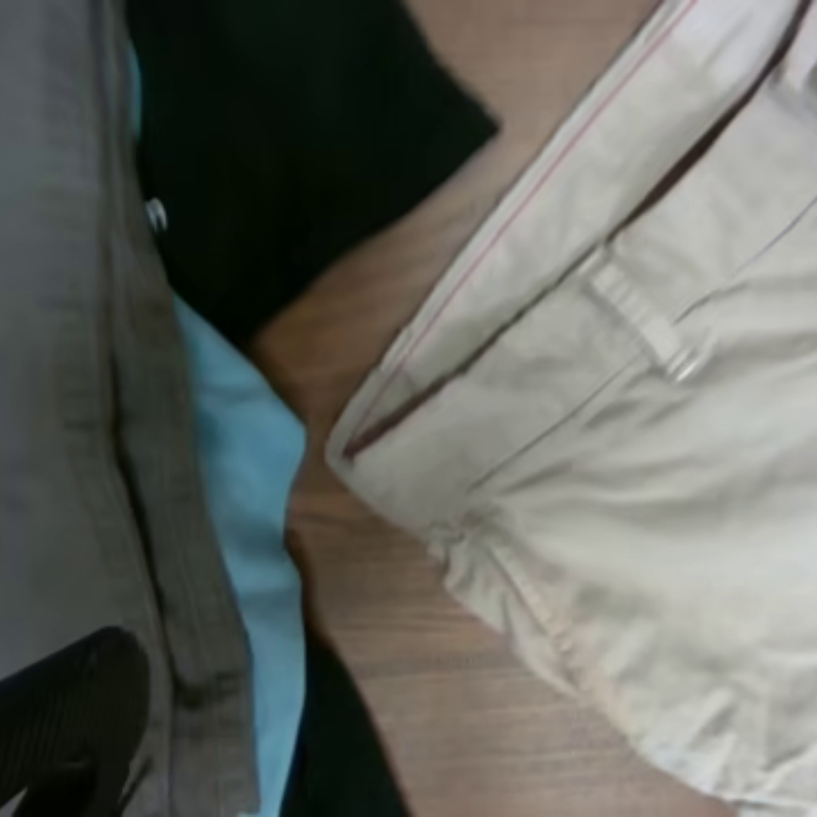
Is the black garment at pixel (309, 121) higher or lower than the gripper's aim point in the wrist camera, and by what distance?
A: up 5.0 centimeters
B: down 5.0 centimeters
A
Tell me the sideways offset of the black garment at pixel (309, 121) relative to the end effector.
A: left 6.6 centimeters
B: right 6.6 centimeters
A
Robot, how far forward along the gripper's pointing direction is the black garment at pixel (309, 121) from your fingertips?
A: 13.0 centimeters
B: 20.1 centimeters
C: 30.9 centimeters
B
